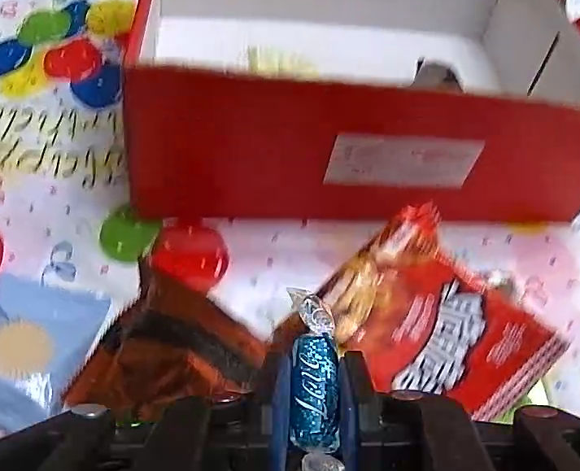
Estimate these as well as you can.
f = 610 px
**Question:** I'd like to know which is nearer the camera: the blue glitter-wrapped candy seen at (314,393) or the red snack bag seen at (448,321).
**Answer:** The blue glitter-wrapped candy is closer to the camera.

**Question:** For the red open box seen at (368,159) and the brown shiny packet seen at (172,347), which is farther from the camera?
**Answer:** The red open box is further.

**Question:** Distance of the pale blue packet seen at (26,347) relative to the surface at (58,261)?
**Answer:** ~6.2 cm

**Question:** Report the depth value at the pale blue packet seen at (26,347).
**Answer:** 26.5 cm.

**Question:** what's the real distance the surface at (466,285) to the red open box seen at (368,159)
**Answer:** Roughly 8.2 cm.

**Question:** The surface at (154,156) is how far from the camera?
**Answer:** 29.7 cm.

